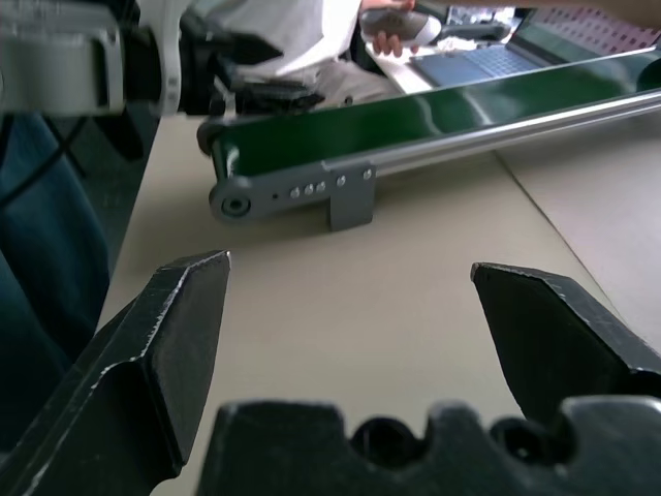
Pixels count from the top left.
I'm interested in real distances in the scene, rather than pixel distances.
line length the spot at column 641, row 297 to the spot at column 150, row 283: 0.37 metres
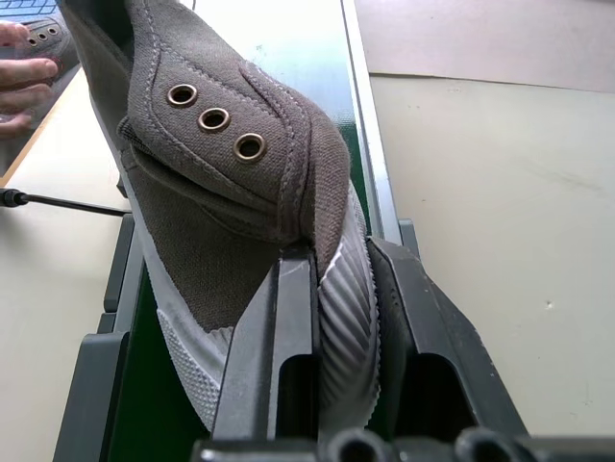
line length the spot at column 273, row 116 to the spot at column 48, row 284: 0.17 metres
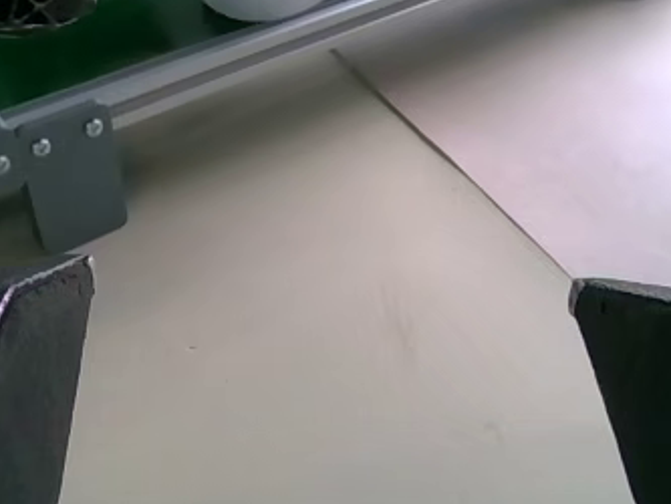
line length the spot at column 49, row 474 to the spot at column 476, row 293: 0.28 metres
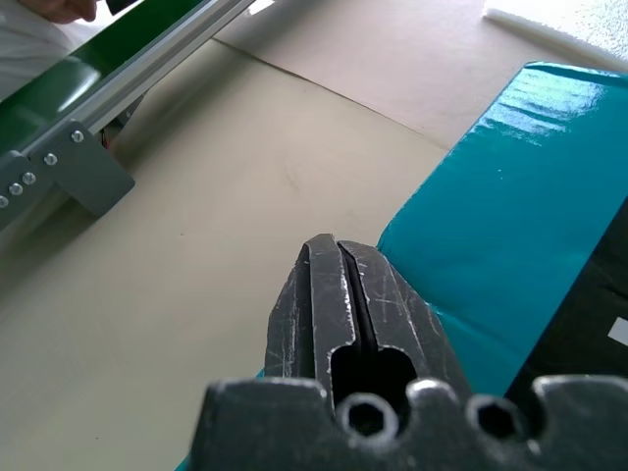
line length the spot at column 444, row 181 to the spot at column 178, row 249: 0.19 metres
